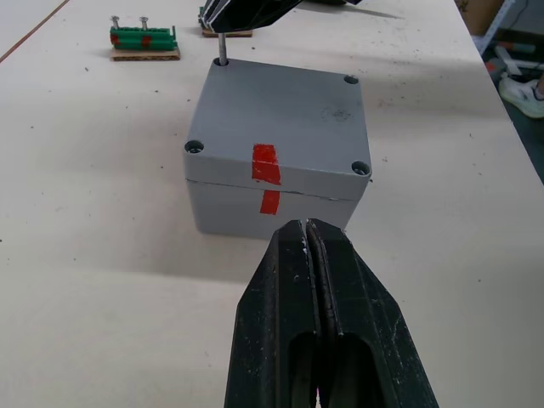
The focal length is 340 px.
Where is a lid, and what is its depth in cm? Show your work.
Pixel: (280, 118)
Endpoints: (194, 117), (368, 139)
Size in pixels = √((368 − 194)² + (139 − 117)²) = 175 px
Real size ≈ 7.5 cm
Depth = focal length × real size ÷ size in pixels = 340 × 7.5 ÷ 175 = 14.6 cm
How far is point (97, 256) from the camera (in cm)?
15.7
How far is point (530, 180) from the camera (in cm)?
21.5
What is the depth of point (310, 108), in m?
0.154
